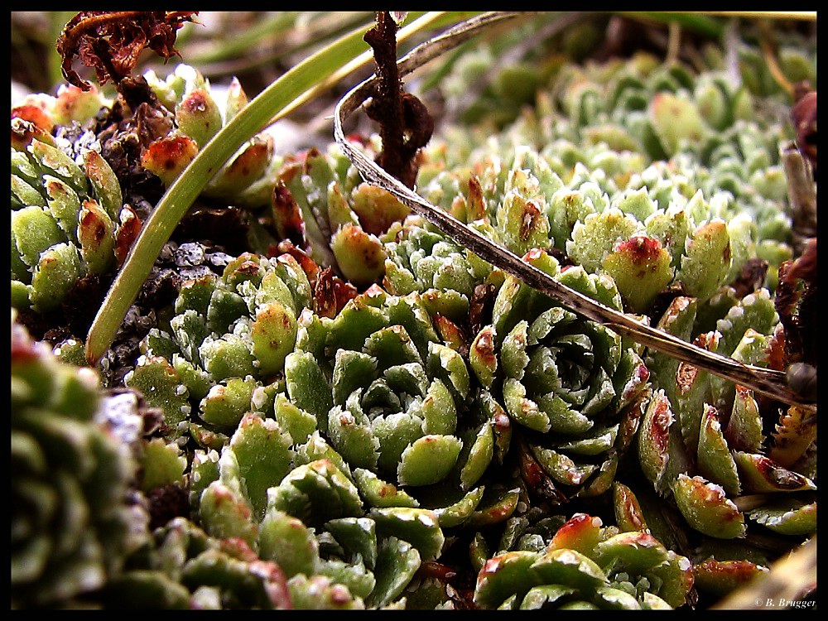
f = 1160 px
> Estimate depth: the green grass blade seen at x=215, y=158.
about 0.090 m
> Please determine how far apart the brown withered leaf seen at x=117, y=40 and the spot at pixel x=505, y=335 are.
about 0.039 m
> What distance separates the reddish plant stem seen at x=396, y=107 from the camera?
about 0.097 m
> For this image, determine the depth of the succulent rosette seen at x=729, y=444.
about 0.088 m
